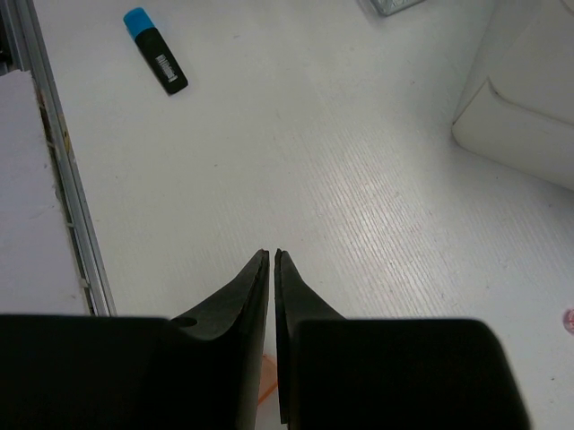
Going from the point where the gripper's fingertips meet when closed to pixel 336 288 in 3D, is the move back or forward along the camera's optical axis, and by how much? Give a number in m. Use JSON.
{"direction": "forward", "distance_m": 0.156}

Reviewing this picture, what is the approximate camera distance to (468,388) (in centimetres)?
3.0

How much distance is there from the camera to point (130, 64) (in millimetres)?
376

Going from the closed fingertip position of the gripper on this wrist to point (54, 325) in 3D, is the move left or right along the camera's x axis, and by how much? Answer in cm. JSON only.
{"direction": "left", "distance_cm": 1.6}

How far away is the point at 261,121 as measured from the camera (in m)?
0.346

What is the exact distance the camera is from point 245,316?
0.268 ft

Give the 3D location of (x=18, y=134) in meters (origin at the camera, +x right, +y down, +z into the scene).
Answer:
(-0.286, -0.091, 0.369)

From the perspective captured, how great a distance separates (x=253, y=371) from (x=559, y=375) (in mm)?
317

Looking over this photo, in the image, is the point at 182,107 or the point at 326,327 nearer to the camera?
the point at 326,327

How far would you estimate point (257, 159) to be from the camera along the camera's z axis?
338 millimetres

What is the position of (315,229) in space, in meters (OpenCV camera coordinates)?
(0.025, 0.009, 0.318)

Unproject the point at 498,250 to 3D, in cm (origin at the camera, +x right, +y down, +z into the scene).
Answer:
(18.0, 2.6, 29.8)

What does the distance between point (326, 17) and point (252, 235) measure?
0.239 m

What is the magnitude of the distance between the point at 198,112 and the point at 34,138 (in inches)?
7.05

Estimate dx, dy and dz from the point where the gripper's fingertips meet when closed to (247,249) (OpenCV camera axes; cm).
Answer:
(-2.9, 1.0, 17.2)

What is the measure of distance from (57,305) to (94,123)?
188 millimetres

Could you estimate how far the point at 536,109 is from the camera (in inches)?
9.27

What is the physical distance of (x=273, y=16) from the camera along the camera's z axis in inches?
14.53

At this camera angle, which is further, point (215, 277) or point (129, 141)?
point (129, 141)

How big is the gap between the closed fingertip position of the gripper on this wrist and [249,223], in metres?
0.179

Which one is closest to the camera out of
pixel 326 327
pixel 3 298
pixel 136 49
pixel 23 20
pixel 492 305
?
pixel 326 327

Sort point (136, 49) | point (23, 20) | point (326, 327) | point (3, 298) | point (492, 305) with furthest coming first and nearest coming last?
point (23, 20), point (136, 49), point (3, 298), point (492, 305), point (326, 327)

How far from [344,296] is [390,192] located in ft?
0.335

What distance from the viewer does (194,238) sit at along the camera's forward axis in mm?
329

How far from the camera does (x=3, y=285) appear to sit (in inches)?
13.23

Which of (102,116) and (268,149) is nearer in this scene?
(268,149)

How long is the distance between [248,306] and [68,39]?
17.63 inches
